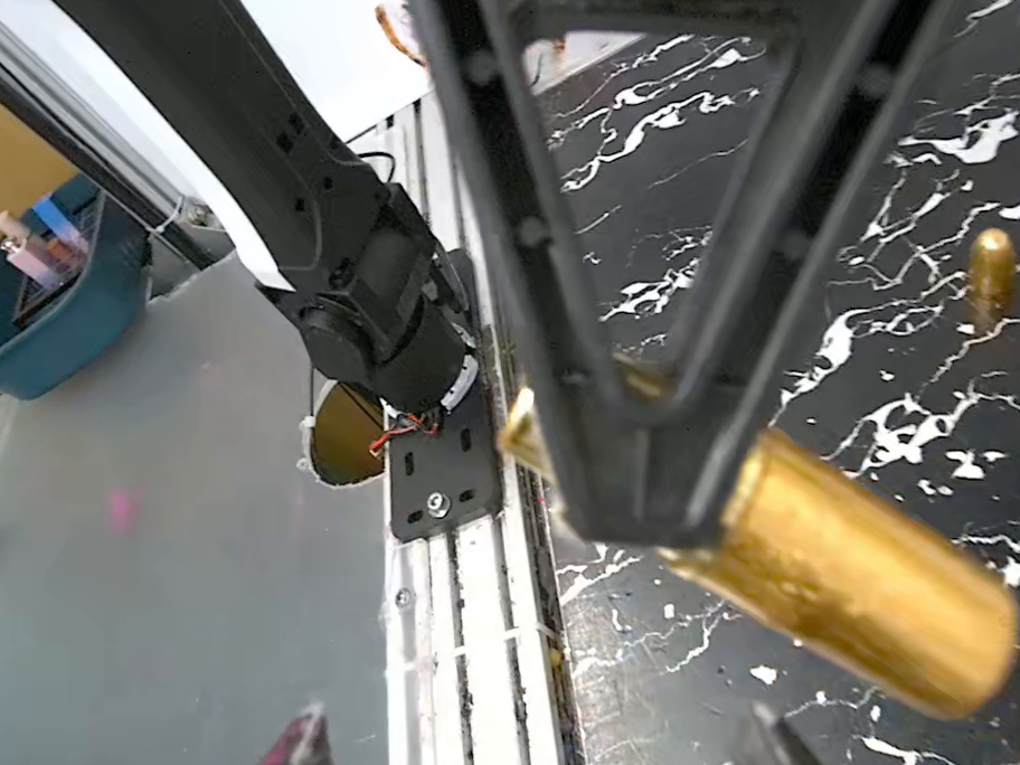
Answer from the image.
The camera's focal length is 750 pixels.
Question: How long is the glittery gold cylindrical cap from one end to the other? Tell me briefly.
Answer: Looks like 34 mm.

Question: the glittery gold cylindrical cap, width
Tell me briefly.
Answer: The glittery gold cylindrical cap: about 17 mm.

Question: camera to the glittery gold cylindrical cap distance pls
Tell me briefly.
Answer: 79 mm, roughly.

